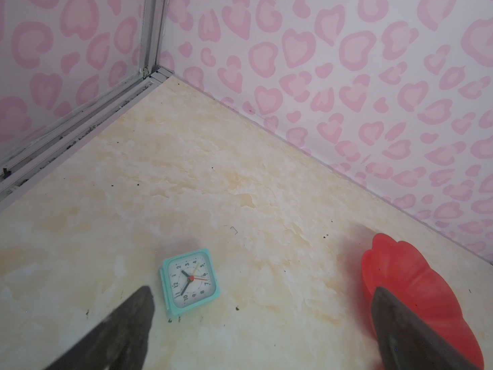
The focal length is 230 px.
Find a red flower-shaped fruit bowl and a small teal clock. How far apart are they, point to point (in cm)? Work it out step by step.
Red flower-shaped fruit bowl: pixel (395, 267), depth ≈ 47.2 cm
Small teal clock: pixel (188, 279), depth ≈ 27.7 cm
Gap in the image plane ≈ 37.4 cm
Depth gap = 47.2 − 27.7 = 19.5 cm
Total distance = √(gap in the image plane² + depth gap²) = √(37.4² + 19.5²) = 42.2 cm
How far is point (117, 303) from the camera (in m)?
0.254
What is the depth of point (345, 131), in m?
0.581
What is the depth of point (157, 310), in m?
0.266
